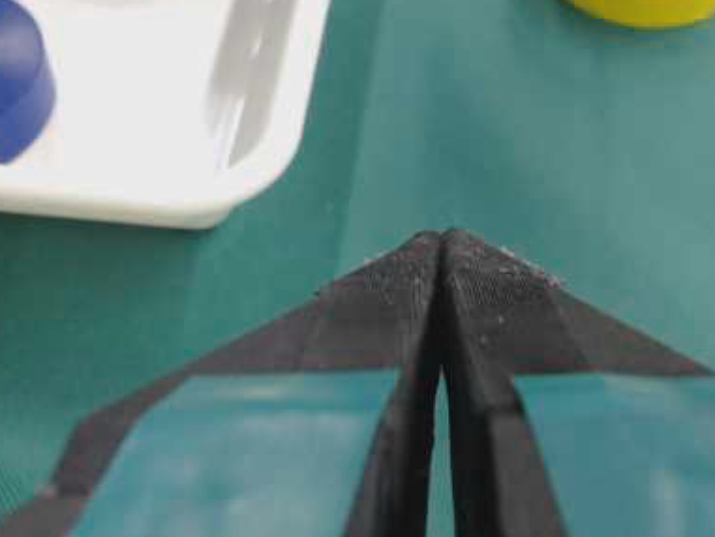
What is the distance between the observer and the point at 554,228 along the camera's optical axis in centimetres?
36.4

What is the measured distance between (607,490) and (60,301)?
10.99 inches

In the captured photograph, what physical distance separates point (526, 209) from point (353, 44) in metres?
0.092

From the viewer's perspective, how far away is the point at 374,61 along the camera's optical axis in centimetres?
40.9

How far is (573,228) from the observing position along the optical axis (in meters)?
0.364

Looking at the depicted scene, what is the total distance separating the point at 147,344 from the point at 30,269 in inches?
1.72

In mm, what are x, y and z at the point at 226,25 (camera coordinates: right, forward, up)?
(-46, 415, 85)

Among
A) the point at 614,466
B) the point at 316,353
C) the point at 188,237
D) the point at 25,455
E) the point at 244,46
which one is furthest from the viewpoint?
the point at 244,46

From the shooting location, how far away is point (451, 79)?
404mm

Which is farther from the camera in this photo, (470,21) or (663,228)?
(470,21)

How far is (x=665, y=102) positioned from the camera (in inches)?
15.84

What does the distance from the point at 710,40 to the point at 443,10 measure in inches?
3.82

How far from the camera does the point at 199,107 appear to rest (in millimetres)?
389

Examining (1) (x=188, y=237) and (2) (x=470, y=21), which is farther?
(2) (x=470, y=21)

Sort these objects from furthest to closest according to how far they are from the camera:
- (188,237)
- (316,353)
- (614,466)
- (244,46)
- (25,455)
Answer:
(244,46) > (188,237) > (25,455) > (316,353) > (614,466)

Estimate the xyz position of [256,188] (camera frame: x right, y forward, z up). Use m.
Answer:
(-0.027, 0.321, 0.021)

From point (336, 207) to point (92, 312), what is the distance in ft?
0.260

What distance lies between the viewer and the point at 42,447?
30.9cm

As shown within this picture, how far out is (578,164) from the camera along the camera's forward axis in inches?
15.04

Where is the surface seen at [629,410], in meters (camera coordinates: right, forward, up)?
(0.019, 0.085, -0.010)

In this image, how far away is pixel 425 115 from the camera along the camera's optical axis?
392mm

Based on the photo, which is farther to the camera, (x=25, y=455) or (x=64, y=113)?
(x=64, y=113)

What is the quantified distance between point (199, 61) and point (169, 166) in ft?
0.163
